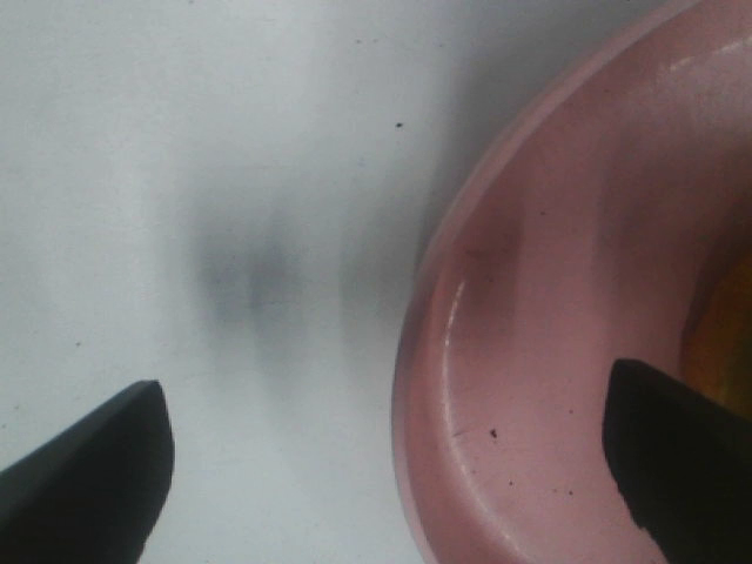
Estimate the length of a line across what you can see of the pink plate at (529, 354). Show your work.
True size ≈ 7.6 cm
Edge pixels: (435, 236), (702, 314)
Size in the image = √((702 − 435)² + (314 − 236)²) = 278 px
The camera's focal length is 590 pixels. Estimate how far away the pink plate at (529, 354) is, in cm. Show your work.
Distance = focal length × true size / size in the image = 590 × 7.6 / 278 = 16.1 cm
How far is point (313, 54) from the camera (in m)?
0.134
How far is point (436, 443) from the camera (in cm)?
16.3
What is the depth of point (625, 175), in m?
0.147
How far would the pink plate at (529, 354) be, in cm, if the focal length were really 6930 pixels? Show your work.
Distance = focal length × true size / size in the image = 6930 × 7.6 / 278 = 189.5 cm
